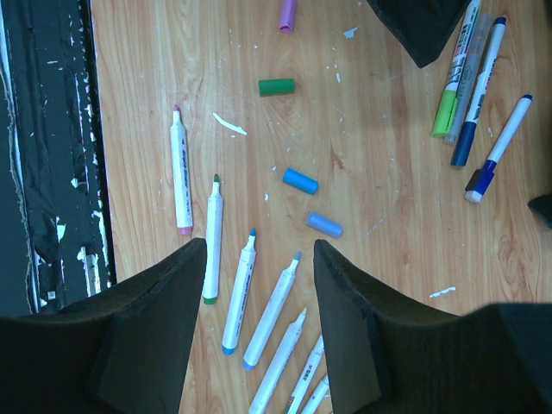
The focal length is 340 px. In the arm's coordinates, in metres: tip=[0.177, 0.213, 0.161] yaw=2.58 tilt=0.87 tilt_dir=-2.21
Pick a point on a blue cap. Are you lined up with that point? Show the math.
Blue cap: at (294, 178)
Going straight down, the gripper lands at: (250, 226)
Error right in the image ~ 0.038 m
Error up in the image ~ 0.041 m
Image right, in the arm's axes = (cos(yaw), sin(yaw)) = (cos(2.58), sin(2.58)) = (-0.846, 0.533)
Image up, in the arm's axes = (-sin(yaw), cos(yaw)) = (-0.533, -0.846)
Move = error right * image right + error up * image up = 0.038 * (-0.846, 0.533) + 0.041 * (-0.533, -0.846) = (-0.054, -0.014) m
Target = tip + move = (0.177, 0.213) + (-0.054, -0.014) = (0.123, 0.199) m
Distance to move = sqrt((-0.054)**2 + (-0.014)**2) = 0.056 m
Lined up (within 0.02 m)? 0.056 >= 0.02, so no
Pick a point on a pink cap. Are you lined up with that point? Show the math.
Pink cap: at (290, 23)
Going straight down, the gripper lands at: (250, 226)
Error right in the image ~ 0.034 m
Error up in the image ~ 0.176 m
Image right, in the arm's axes = (cos(yaw), sin(yaw)) = (cos(2.58), sin(2.58)) = (-0.846, 0.533)
Image up, in the arm's axes = (-sin(yaw), cos(yaw)) = (-0.533, -0.846)
Move = error right * image right + error up * image up = 0.034 * (-0.846, 0.533) + 0.176 * (-0.533, -0.846) = (-0.123, -0.131) m
Target = tip + move = (0.177, 0.213) + (-0.123, -0.131) = (0.054, 0.082) m
Distance to move = sqrt((-0.123)**2 + (-0.131)**2) = 0.180 m
Lined up (within 0.02 m)? 0.180 >= 0.02, so no
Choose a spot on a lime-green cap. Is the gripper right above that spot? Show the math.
Lime-green cap: at (447, 107)
Going straight down, the gripper lands at: (250, 226)
Error right in the image ~ 0.175 m
Error up in the image ~ 0.107 m
Image right, in the arm's axes = (cos(yaw), sin(yaw)) = (cos(2.58), sin(2.58)) = (-0.846, 0.533)
Image up, in the arm's axes = (-sin(yaw), cos(yaw)) = (-0.533, -0.846)
Move = error right * image right + error up * image up = 0.175 * (-0.846, 0.533) + 0.107 * (-0.533, -0.846) = (-0.205, 0.003) m
Target = tip + move = (0.177, 0.213) + (-0.205, 0.003) = (-0.028, 0.216) m
Distance to move = sqrt((-0.205)**2 + 0.003**2) = 0.205 m
Lined up (within 0.02 m)? 0.205 >= 0.02, so no
